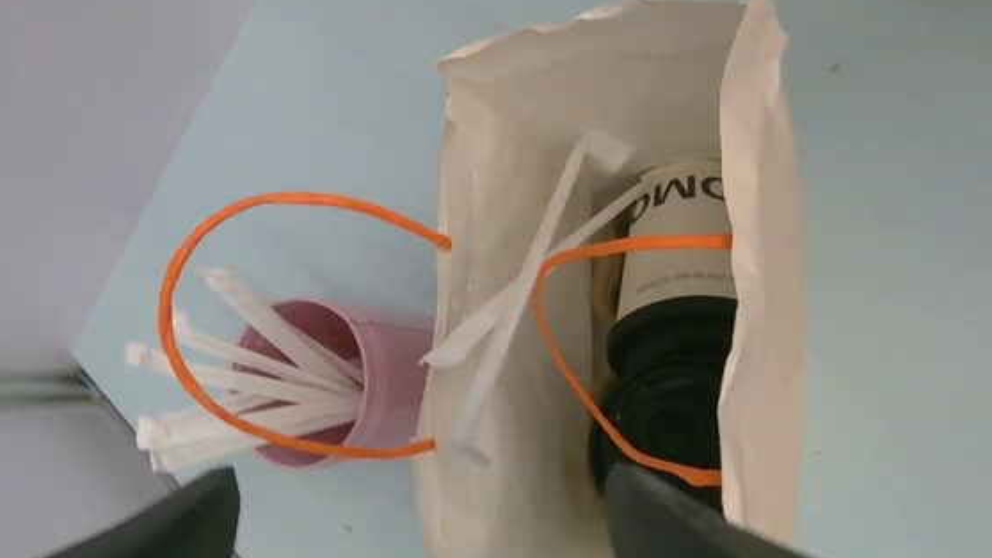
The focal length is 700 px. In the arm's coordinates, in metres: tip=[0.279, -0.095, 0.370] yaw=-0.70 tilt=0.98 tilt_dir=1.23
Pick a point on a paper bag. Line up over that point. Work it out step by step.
Paper bag: pixel (658, 79)
Where the gripper would land: (627, 420)
Error right in the image ≈ 0.027 m
Error up in the image ≈ 0.135 m
Image right, in the arm's axes = (cos(yaw), sin(yaw)) = (cos(-0.70), sin(-0.70)) = (0.765, -0.644)
Image up, in the arm's axes = (-sin(yaw), cos(yaw)) = (0.644, 0.765)
Move = error right * image right + error up * image up = 0.027 * (0.765, -0.644) + 0.135 * (0.644, 0.765) = (0.108, 0.086) m
Goal = tip + move = (0.279, -0.095) + (0.108, 0.086) = (0.387, -0.009) m
Length of the move = sqrt(0.108^2 + 0.086^2) = 0.138 m
Lined up to begin with (within 0.02 m)? 0.138 >= 0.02, so no
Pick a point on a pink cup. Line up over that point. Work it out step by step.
Pink cup: pixel (390, 342)
Where the gripper would land: (627, 420)
Error right in the image ≈ -0.149 m
Error up in the image ≈ 0.045 m
Image right, in the arm's axes = (cos(yaw), sin(yaw)) = (cos(-0.70), sin(-0.70)) = (0.765, -0.644)
Image up, in the arm's axes = (-sin(yaw), cos(yaw)) = (0.644, 0.765)
Move = error right * image right + error up * image up = -0.149 * (0.765, -0.644) + 0.045 * (0.644, 0.765) = (-0.085, 0.130) m
Goal = tip + move = (0.279, -0.095) + (-0.085, 0.130) = (0.194, 0.035) m
Length of the move = sqrt((-0.085)^2 + 0.130^2) = 0.155 m
Lined up to begin with (within 0.02 m)? 0.155 >= 0.02, so no
